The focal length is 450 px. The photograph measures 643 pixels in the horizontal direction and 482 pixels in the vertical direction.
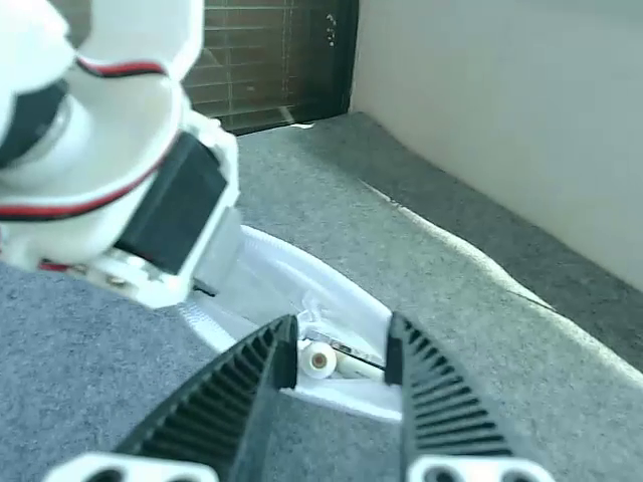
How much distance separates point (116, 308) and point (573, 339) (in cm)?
37.7

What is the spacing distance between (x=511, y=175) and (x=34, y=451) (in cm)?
49.4

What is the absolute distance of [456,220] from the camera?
19.67 inches

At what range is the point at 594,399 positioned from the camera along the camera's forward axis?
1.081ft

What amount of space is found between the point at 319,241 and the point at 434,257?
11.5cm

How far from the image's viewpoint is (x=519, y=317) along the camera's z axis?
38.8cm

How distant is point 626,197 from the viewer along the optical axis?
0.41 metres

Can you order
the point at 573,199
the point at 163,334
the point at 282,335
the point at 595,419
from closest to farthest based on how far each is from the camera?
the point at 282,335 < the point at 595,419 < the point at 163,334 < the point at 573,199

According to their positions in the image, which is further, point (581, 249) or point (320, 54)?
point (320, 54)

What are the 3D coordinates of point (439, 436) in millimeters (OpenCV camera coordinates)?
(20, 36, 84)

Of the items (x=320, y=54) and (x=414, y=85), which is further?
(x=320, y=54)

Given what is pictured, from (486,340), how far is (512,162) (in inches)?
9.04

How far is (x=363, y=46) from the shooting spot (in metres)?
0.65

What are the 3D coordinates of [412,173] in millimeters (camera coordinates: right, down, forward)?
(101, -87, 575)

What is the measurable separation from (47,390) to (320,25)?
21.74 inches

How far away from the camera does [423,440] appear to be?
83 millimetres

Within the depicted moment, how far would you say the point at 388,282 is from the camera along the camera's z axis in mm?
415

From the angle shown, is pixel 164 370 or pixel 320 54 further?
pixel 320 54

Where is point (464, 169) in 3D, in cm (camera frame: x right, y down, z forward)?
(16.4, -9.0, 56.4)

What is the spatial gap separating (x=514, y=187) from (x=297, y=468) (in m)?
0.38

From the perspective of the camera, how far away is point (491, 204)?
528 millimetres

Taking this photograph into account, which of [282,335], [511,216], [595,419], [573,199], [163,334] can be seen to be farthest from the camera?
[511,216]

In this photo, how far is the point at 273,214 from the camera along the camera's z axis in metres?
0.49
